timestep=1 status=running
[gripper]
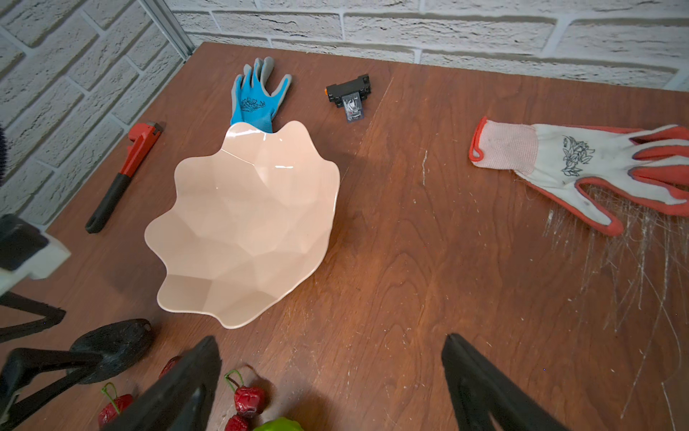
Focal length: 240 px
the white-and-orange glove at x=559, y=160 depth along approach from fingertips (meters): 0.208
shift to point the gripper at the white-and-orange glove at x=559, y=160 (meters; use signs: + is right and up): 0.266, 0.010
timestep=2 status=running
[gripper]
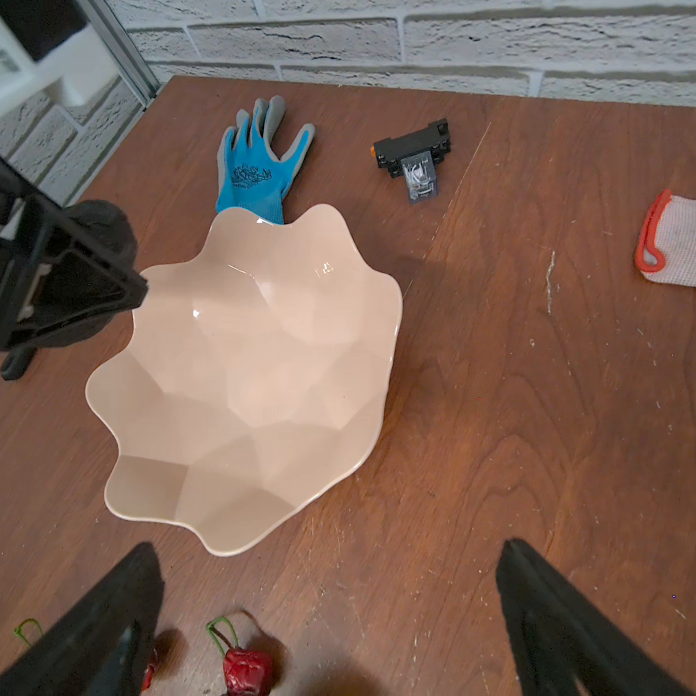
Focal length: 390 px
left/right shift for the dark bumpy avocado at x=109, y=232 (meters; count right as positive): -0.117
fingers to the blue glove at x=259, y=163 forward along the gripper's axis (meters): 0.430
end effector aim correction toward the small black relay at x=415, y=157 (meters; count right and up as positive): 0.085, 0.065
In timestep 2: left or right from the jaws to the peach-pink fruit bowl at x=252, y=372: left
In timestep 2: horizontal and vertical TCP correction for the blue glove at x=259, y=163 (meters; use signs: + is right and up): -0.076, 0.054
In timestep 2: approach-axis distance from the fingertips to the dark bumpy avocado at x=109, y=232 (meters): 0.155
